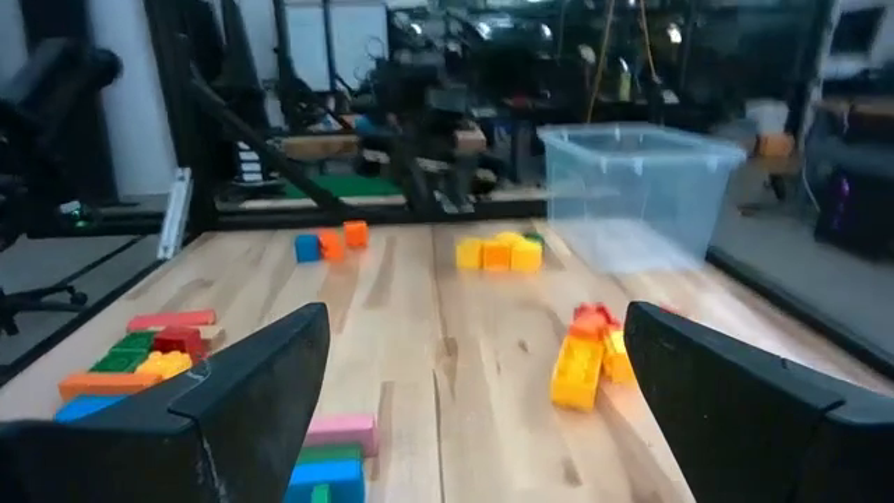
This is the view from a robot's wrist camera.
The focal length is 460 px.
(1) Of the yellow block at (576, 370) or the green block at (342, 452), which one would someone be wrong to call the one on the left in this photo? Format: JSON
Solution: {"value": "the yellow block"}
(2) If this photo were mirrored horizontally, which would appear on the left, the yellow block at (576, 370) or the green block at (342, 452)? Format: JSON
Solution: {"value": "the yellow block"}
